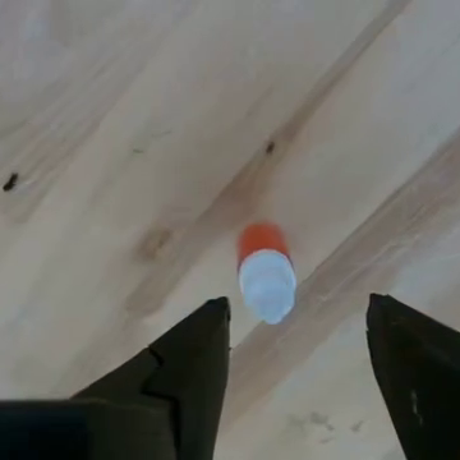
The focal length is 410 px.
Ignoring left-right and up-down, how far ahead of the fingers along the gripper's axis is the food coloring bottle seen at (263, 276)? The food coloring bottle seen at (263, 276) is 27 mm ahead.
